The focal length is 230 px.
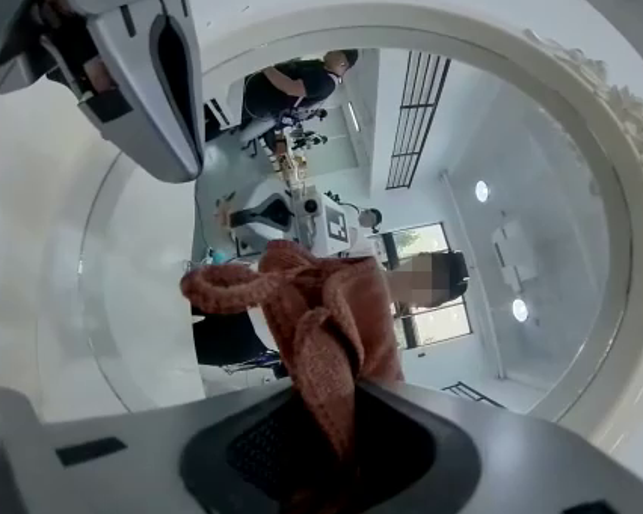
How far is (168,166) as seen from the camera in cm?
10.7

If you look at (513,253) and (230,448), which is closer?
(230,448)

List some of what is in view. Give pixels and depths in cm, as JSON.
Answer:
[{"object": "cloth", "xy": [319, 321], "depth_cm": 8.9}]

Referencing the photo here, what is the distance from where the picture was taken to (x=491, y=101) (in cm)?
321.9

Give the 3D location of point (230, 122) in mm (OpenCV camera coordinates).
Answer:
(-610, -877, 1334)

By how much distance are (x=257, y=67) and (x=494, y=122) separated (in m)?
5.228

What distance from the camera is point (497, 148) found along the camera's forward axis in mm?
3602

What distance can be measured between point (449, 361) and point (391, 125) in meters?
5.810

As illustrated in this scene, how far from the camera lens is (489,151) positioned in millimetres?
3870

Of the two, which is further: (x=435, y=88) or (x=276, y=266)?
(x=435, y=88)

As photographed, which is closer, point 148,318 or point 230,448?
point 230,448

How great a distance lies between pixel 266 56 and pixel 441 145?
5704 mm

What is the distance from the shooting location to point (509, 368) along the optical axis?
4.310 meters

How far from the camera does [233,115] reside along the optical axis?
4.425 ft

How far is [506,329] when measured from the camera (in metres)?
4.558

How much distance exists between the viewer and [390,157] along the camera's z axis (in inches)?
196.21

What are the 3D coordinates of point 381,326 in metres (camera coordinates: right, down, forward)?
(0.029, 0.035, 0.108)

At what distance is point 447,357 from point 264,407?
6.560 metres
